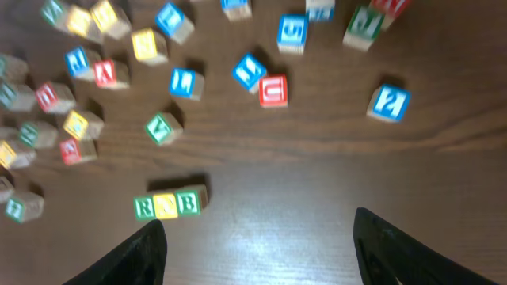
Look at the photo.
Out of the pale yellow-faced cube near (x=148, y=40) and the green block near (x=143, y=202), the wider one in real life is the pale yellow-faced cube.
Toward the pale yellow-faced cube near (x=148, y=40), the green block near (x=143, y=202) must move in the image in this vertical direction: up.
